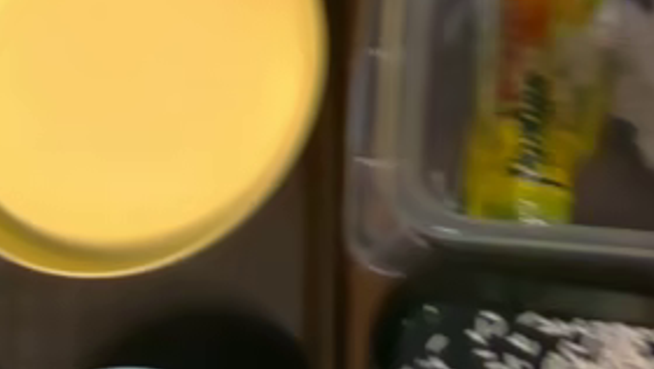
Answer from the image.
Does pixel (360, 335) lie beyond 0.7 m of the camera?
Answer: No.
Is pixel (458, 52) nearer than 0.2 m to the camera or not?
Answer: No.
how far between pixel (360, 335) and pixel (40, 325)
Answer: Taking depth into account, pixel (360, 335) and pixel (40, 325) are 0.135 m apart.
quick q: pixel (40, 325) under 0.1 m from the cam?
Answer: No.
Work out how far pixel (64, 73) is from the camera's viewpoint.
Answer: Judging by eye, pixel (64, 73) is 0.328 m from the camera.
How far apart are pixel (458, 52) and pixel (64, 73) in real space, point to point?
Answer: The straight-line distance between pixel (458, 52) and pixel (64, 73) is 0.174 m.
